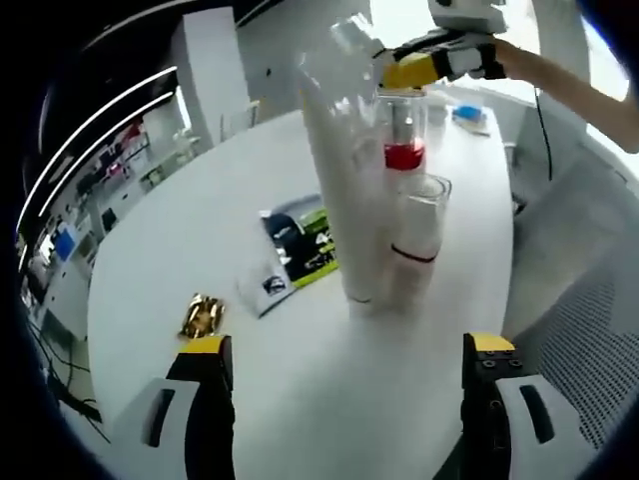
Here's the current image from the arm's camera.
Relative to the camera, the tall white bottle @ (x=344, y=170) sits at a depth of 8.0 centimeters.
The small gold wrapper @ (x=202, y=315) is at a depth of 19.4 centimeters.
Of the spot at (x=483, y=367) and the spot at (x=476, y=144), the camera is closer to the spot at (x=483, y=367).
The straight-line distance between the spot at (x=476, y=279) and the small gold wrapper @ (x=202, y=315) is 30.1 centimeters.
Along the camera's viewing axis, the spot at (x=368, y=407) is 12.3 centimeters out.
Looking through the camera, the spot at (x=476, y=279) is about 18.4 centimeters away.
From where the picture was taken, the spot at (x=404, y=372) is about 13.9 centimeters away.
